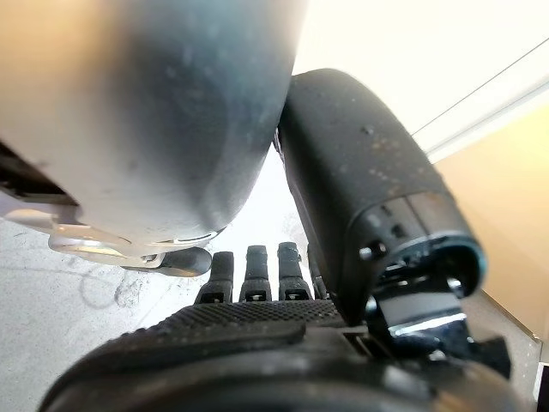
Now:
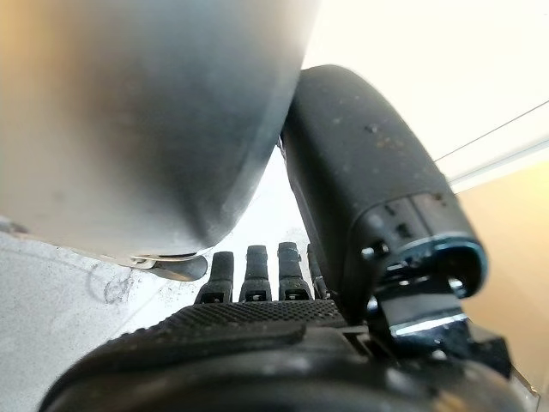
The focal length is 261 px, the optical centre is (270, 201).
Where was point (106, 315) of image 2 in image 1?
[120, 318]
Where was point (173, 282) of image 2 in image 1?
[181, 279]
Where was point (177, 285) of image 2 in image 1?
[185, 281]
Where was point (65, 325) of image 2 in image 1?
[82, 333]
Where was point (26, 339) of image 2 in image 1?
[45, 351]
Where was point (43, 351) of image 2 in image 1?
[64, 361]
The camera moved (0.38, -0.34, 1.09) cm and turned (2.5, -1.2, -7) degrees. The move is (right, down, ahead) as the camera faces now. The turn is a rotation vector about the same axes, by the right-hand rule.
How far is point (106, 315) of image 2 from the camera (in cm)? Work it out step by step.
In image 1: (120, 318)
Lens distortion: small
Corrected for the turn = (120, 318) rotated by (-2.5, 1.2, 7) degrees = (111, 311)
Parallax in x = 111 - 106 = 5 px, too small to triangulate
Depth by eye: about 61.1 cm
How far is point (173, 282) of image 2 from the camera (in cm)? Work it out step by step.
In image 1: (181, 279)
Lens distortion: small
Corrected for the turn = (181, 279) rotated by (-2.5, 1.2, 7) degrees = (176, 280)
Parallax in x = 176 - 173 = 3 px, too small to triangulate
Depth by eye: about 68.2 cm
